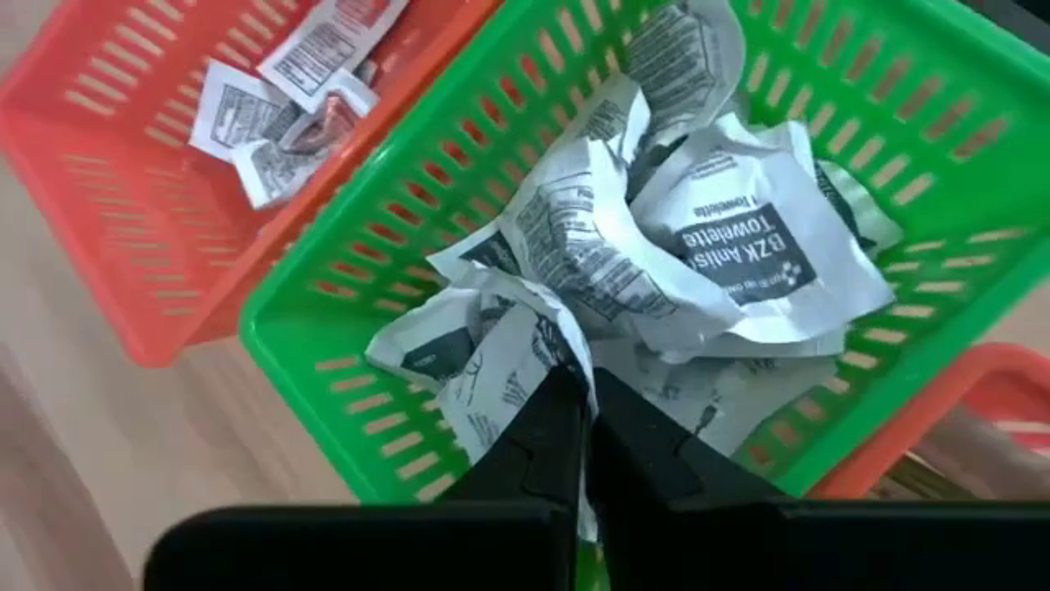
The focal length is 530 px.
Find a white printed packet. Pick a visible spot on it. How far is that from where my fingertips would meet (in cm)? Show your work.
Where the fingertips would meet: at (587, 385), depth ≈ 10.9 cm
White printed packet: at (734, 210), depth ≈ 11.1 cm
Forward = object depth − fingertip depth = 11.1 − 10.9 = 0.2 cm
Right of the fingertips ≈ 3.1 cm
Down from the fingertips ≈ -3.6 cm
Distance = √(forward² + right² + down²) = √(0.2² + 3.1² + (-3.6)²) = 4.8 cm
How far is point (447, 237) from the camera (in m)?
0.15
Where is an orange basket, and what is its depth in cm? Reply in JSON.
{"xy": [169, 243], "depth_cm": 17.0}
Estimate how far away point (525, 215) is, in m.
0.12
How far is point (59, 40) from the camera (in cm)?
16.1
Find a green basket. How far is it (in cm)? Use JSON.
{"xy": [916, 87], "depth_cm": 10.4}
